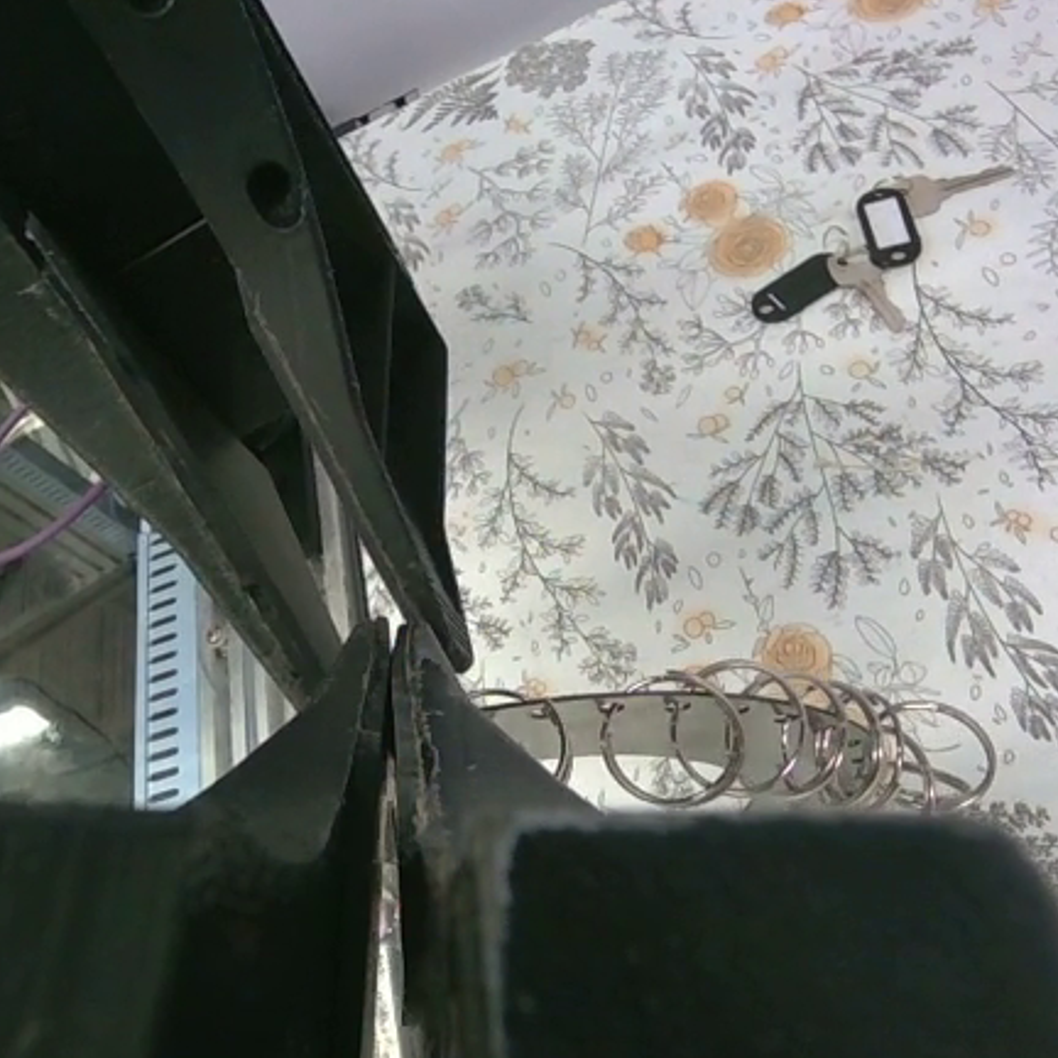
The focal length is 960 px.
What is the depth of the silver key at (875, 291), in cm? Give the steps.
Actual size: about 4.5 cm
Edge pixels: (835, 257), (906, 317)
Apparent size = sqrt((906 - 835)^2 + (317 - 257)^2) = 93 px
Distance = focal length * actual size / apparent size = 960 * 4.5 / 93 = 46.5 cm
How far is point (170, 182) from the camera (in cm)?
15.7
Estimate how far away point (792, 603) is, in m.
0.391
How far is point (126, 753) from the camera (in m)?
0.500
